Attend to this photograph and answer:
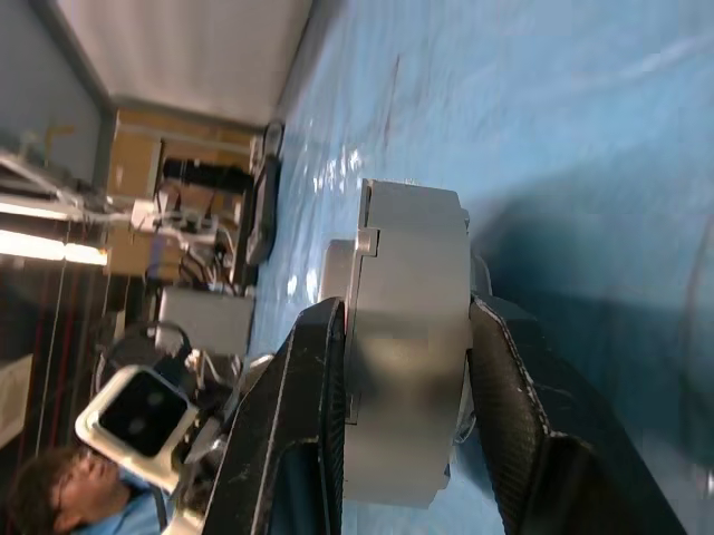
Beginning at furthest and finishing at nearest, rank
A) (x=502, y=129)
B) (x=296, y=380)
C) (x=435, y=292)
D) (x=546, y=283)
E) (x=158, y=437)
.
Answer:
(x=158, y=437) → (x=502, y=129) → (x=546, y=283) → (x=435, y=292) → (x=296, y=380)

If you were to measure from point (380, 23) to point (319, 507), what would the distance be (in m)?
0.34

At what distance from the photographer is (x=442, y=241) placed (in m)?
0.10

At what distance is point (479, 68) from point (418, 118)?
5.4cm

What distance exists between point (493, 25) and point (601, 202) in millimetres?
102

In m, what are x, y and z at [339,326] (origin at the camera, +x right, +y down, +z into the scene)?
(-0.002, 0.011, 0.085)

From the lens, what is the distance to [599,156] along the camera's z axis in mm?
111

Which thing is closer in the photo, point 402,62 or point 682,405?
point 682,405

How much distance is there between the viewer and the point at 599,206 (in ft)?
0.36

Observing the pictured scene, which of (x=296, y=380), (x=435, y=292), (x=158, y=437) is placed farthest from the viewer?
(x=158, y=437)

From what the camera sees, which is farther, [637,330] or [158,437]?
[158,437]

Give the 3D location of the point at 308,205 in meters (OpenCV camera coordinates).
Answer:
(-0.050, -0.074, 0.503)

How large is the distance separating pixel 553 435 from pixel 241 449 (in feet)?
0.14

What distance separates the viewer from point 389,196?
111mm

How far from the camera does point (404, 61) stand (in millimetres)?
262

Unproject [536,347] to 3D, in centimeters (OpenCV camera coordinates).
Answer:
(3.0, 1.2, 7.1)

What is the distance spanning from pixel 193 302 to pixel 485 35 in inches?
28.89

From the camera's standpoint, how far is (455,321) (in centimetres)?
8.9

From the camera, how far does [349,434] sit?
0.302 feet

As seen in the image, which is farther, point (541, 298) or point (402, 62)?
point (402, 62)

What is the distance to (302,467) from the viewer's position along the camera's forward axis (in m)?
0.06

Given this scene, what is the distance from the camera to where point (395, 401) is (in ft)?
0.29
